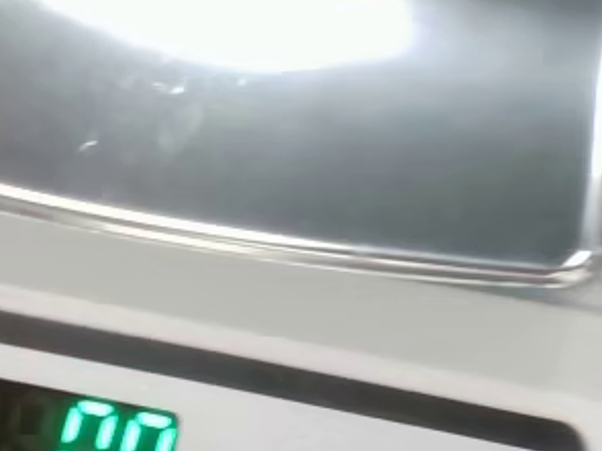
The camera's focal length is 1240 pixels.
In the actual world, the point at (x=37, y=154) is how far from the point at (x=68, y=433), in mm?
54

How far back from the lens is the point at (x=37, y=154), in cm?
24.8

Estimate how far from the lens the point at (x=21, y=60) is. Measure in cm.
25.9

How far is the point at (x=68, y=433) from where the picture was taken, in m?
0.249

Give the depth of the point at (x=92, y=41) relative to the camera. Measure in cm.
26.0

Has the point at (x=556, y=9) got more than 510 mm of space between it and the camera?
no

